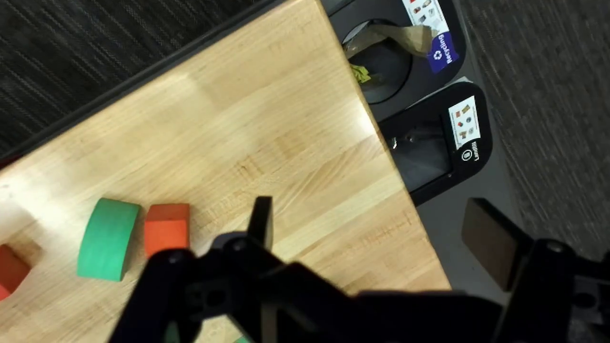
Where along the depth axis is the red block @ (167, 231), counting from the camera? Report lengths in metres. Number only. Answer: 0.317
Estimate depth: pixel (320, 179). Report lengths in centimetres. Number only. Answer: 37.9
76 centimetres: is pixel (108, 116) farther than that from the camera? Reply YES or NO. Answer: NO
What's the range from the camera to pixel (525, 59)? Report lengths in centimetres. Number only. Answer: 158.9
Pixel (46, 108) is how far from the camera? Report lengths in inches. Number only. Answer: 46.8
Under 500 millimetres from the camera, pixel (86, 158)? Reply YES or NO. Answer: YES
